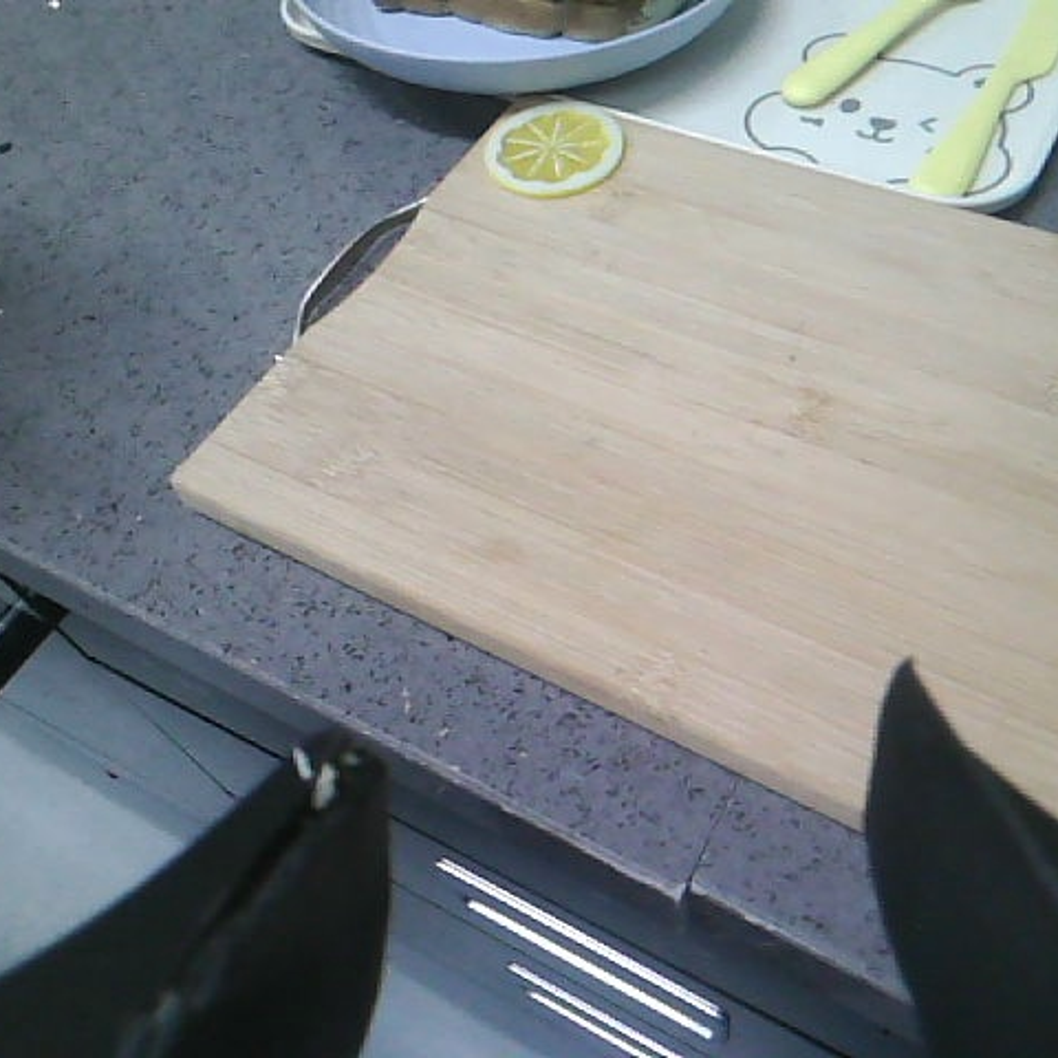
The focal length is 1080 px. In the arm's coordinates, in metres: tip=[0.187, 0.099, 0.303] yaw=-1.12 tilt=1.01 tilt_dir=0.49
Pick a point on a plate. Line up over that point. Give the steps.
Plate: pixel (494, 60)
Going straight down, the gripper lands: below the picture
Offset right in the picture ~ -0.054 m
Offset up in the picture ~ 0.374 m
Picture right, in the arm's axes = (cos(yaw), sin(yaw)) = (cos(-1.12), sin(-1.12)) = (0.436, -0.900)
Picture up, in the arm's axes = (-sin(yaw), cos(yaw)) = (0.900, 0.436)
Move = offset right * picture right + offset up * picture up = -0.054 * (0.436, -0.900) + 0.374 * (0.900, 0.436) = (0.313, 0.212) m
New position = tip + move = (0.187, 0.099) + (0.313, 0.212) = (0.500, 0.311) m
Length of the move = sqrt(0.313**2 + 0.212**2) = 0.378 m
Lined up to begin with (within 0.02 m)? 0.378 >= 0.02, so no
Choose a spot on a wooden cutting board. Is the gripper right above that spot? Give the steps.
Wooden cutting board: pixel (728, 430)
Going straight down, the gripper lands: below the picture
Offset right in the picture ~ 0.027 m
Offset up in the picture ~ 0.197 m
Picture right, in the arm's axes = (cos(yaw), sin(yaw)) = (cos(-1.12), sin(-1.12)) = (0.436, -0.900)
Picture up, in the arm's axes = (-sin(yaw), cos(yaw)) = (0.900, 0.436)
Move = offset right * picture right + offset up * picture up = 0.027 * (0.436, -0.900) + 0.197 * (0.900, 0.436) = (0.189, 0.062) m
New position = tip + move = (0.187, 0.099) + (0.189, 0.062) = (0.376, 0.161) m
Length of the move = sqrt(0.189**2 + 0.062**2) = 0.199 m
Lined up (within 0.02 m)? 0.199 >= 0.02, so no
